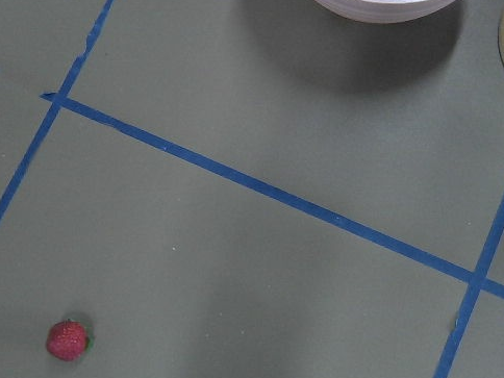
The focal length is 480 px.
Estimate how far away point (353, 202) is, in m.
0.412
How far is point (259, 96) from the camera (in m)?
0.435
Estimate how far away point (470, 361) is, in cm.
38.3
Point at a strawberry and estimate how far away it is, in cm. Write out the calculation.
Location: (68, 341)
Endpoints: (52, 326), (80, 354)
Apparent size = sqrt((80 - 52)^2 + (354 - 326)^2) = 40 px
Real size: about 3.2 cm
Depth = focal length * real size / apparent size = 480 * 3.2 / 40 = 38.4 cm
